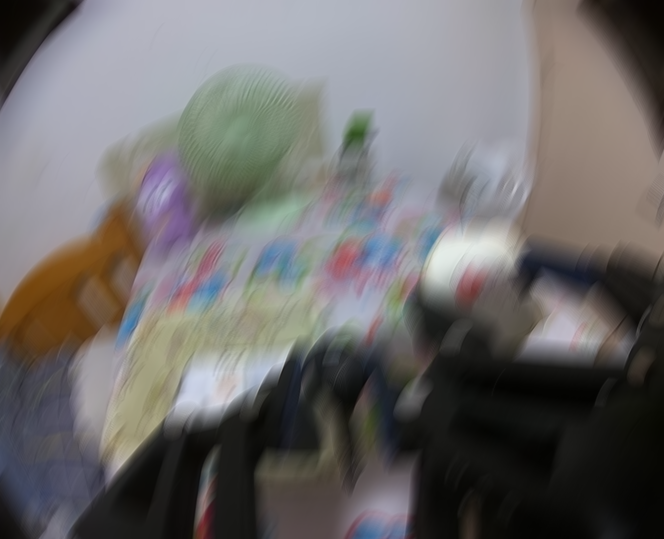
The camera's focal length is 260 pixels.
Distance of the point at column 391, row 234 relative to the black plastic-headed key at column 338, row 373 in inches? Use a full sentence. Measured point to point, the black plastic-headed key at column 338, row 373 and the point at column 391, row 234 are 15.0 inches apart.
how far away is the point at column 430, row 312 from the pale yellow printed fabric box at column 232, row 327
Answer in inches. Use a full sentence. The real-world distance between the pale yellow printed fabric box at column 232, row 327 and the point at column 430, row 312 is approximately 7.8 inches.
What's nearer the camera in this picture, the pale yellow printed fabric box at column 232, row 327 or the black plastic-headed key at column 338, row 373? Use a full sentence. Of the pale yellow printed fabric box at column 232, row 327 and the black plastic-headed key at column 338, row 373, the lower depth value goes to the black plastic-headed key.
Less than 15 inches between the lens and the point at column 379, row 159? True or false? false
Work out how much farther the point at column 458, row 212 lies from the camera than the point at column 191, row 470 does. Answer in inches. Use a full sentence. How much farther the point at column 458, row 212 is than the point at column 191, row 470 from the camera: 35.3 inches.
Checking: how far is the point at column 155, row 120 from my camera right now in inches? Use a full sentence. Along the camera's viewing axis, the point at column 155, row 120 is 15.1 inches out.
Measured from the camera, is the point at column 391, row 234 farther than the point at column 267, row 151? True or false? true
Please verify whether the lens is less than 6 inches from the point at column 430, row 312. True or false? true
